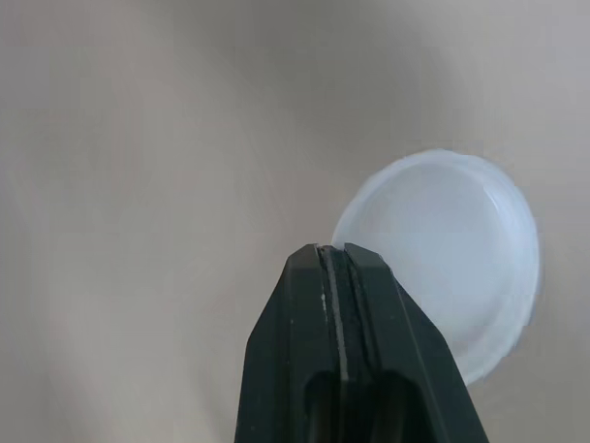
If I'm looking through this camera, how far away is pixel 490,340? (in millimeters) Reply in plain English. From the viewpoint of this photo, pixel 490,340 is 108 mm away.
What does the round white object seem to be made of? It seems to be made of translucent plastic.
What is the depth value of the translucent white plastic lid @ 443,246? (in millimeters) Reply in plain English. The scene depth at the translucent white plastic lid @ 443,246 is 106 mm.
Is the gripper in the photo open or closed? The gripper is closed, with its jaws together.
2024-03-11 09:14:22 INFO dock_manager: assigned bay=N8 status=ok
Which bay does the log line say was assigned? Bay N8
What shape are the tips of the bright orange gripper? The gripper is black, not orange.
